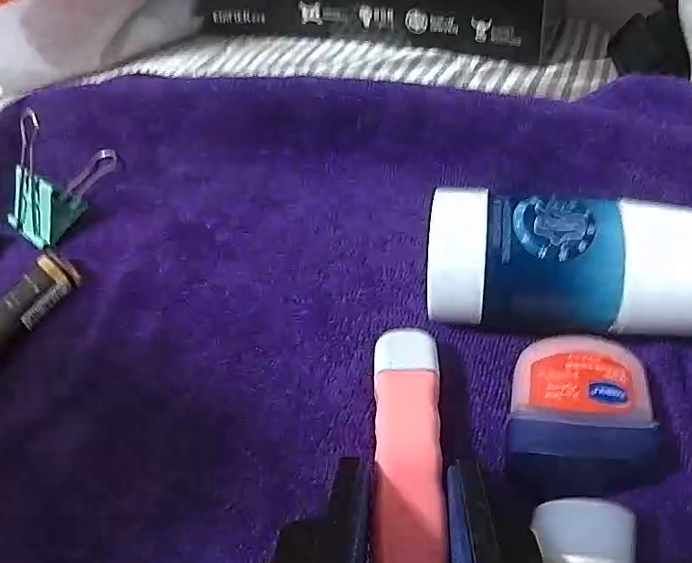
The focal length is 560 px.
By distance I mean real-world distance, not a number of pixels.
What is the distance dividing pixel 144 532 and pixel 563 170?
0.538 ft

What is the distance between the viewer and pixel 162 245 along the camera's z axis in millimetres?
198

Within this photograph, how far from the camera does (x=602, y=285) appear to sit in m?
0.126

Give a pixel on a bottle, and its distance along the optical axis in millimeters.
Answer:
(571, 264), 127 millimeters

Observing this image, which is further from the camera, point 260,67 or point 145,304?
point 260,67

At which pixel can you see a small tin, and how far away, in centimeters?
(585,406), 11.2 centimeters

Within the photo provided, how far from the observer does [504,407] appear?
136 millimetres

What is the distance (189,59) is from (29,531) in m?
0.279

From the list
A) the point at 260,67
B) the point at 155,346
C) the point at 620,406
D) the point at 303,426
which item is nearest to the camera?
the point at 620,406

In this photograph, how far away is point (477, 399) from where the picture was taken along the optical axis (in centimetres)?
13.9

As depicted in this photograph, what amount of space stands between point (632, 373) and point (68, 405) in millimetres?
160

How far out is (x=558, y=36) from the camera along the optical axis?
0.932 ft

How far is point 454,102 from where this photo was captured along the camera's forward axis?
0.592 feet

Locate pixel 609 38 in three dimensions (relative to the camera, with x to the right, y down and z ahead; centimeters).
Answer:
(14.9, -14.6, 28.2)

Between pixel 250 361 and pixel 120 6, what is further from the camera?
pixel 120 6

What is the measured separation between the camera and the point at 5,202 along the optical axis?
0.233 meters

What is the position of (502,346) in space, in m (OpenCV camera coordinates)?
(0.042, 0.018, 0.148)

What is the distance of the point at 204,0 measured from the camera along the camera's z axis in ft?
1.035
